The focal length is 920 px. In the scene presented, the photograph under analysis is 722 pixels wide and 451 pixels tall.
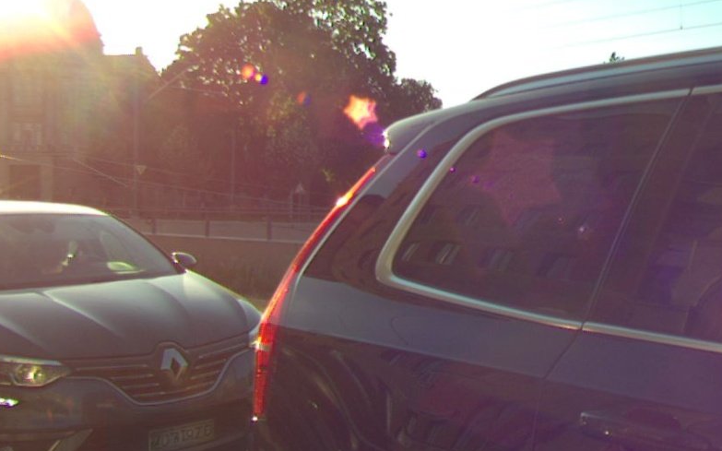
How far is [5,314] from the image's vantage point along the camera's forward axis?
15.9 feet

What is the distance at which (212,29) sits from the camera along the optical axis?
75189 mm

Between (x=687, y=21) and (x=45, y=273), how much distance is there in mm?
5525

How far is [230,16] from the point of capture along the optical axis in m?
76.1

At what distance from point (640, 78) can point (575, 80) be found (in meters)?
0.14

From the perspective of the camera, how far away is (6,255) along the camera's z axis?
293 inches

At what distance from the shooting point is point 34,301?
5.05m

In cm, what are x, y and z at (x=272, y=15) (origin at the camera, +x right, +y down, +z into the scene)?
(-602, -1463, 6754)

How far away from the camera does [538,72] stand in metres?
1.99

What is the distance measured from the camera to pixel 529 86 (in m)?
2.00

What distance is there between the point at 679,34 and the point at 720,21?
210mm

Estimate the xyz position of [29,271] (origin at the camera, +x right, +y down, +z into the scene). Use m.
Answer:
(-2.48, 0.33, 7.64)

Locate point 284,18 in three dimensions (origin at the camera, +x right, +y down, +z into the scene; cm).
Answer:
(-564, -1568, 7337)

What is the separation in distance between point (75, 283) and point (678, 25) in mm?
4420

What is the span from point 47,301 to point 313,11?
64.1 meters

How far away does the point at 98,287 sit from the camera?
5239mm

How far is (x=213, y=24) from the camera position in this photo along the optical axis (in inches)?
2960
